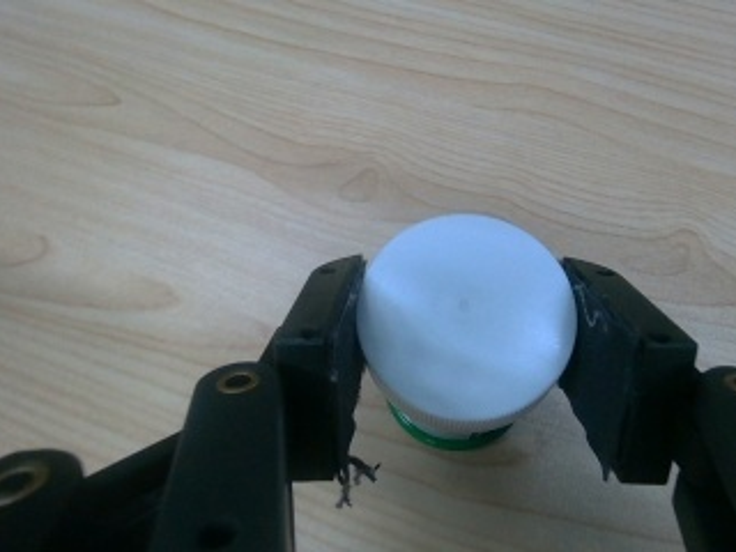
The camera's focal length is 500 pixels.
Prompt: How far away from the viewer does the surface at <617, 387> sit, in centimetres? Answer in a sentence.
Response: Relative to the camera, the surface at <617, 387> sits at a depth of 7.3 centimetres.

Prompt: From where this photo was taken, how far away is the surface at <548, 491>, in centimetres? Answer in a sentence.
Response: Relative to the camera, the surface at <548, 491> sits at a depth of 12.4 centimetres.

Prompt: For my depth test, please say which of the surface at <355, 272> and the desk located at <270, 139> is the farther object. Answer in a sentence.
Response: Measured from the camera, the farther of the surface at <355, 272> and the desk located at <270, 139> is the desk located at <270, 139>.

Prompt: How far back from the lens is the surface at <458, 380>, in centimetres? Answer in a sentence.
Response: Seen from the camera, the surface at <458, 380> lies at a depth of 7.4 centimetres.

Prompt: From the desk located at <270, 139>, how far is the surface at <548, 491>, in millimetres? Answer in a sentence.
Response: Taking depth into account, the desk located at <270, 139> and the surface at <548, 491> are 145 millimetres apart.

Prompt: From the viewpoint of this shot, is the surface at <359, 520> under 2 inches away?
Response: No.

